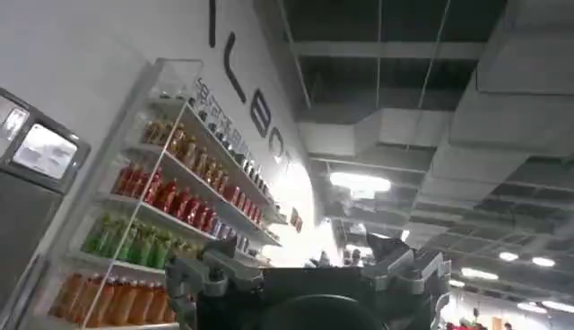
### The surface at column 450, row 135 or the surface at column 255, row 69: which one is nearer the camera?
The surface at column 255, row 69.

### The surface at column 529, row 90 or the surface at column 196, row 25: which one is nearer the camera?
The surface at column 196, row 25.

